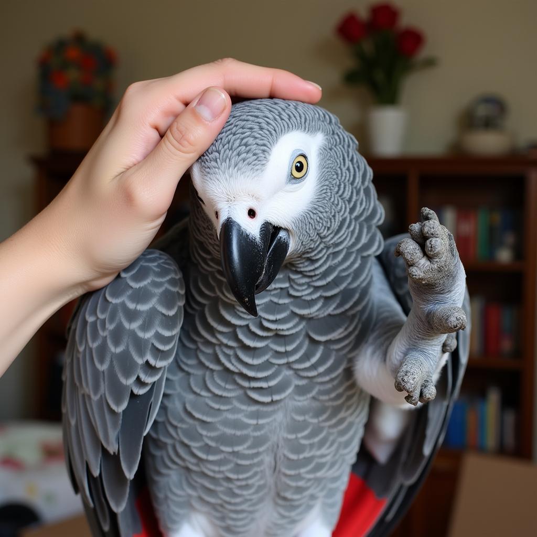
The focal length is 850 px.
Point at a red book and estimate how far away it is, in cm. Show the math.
Position in the image: (492, 329)
Edges: (492, 355), (493, 302)
Size in pixels = √((493 − 492)² + (355 − 302)²) = 53 px
Actual size ≈ 17.6 cm
Distance = focal length × actual size / size in pixels = 850 × 17.6 / 53 = 282.3 cm
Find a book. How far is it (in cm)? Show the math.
Position in the image: (493, 419)
Edges: (493, 452), (494, 386)
Size in pixels = √((494 − 493)² + (452 − 386)²) = 66 px
Actual size ≈ 22.2 cm
Distance = focal length × actual size / size in pixels = 850 × 22.2 / 66 = 285.9 cm
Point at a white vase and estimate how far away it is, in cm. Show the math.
Position in the image: (386, 130)
Edges: (385, 156), (388, 105)
Size in pixels = √((388 − 385)² + (156 − 105)²) = 51 px
Actual size ≈ 17.3 cm
Distance = focal length × actual size / size in pixels = 850 × 17.3 / 51 = 288.3 cm
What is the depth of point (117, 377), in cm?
128.6
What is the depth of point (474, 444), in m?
2.848
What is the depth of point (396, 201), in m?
2.991
